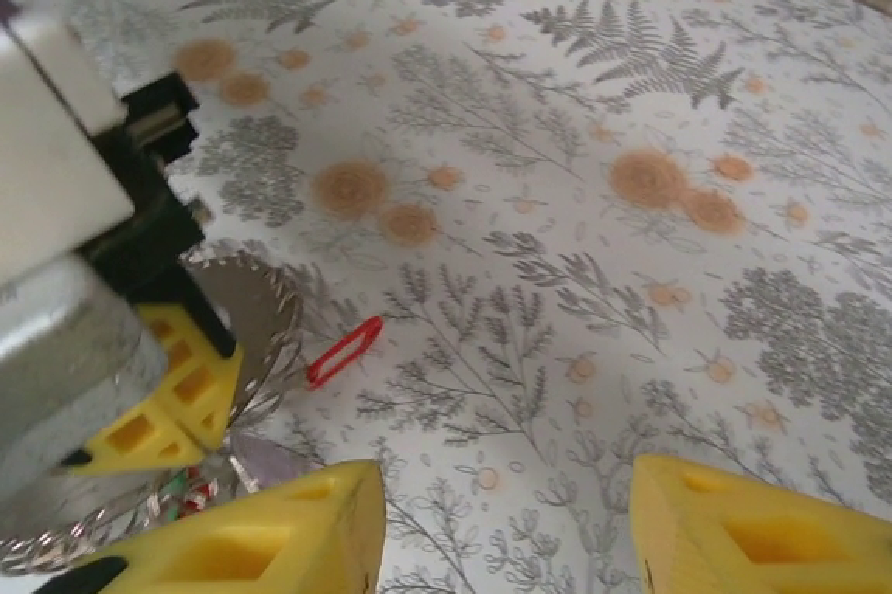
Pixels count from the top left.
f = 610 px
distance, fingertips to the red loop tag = 210 mm
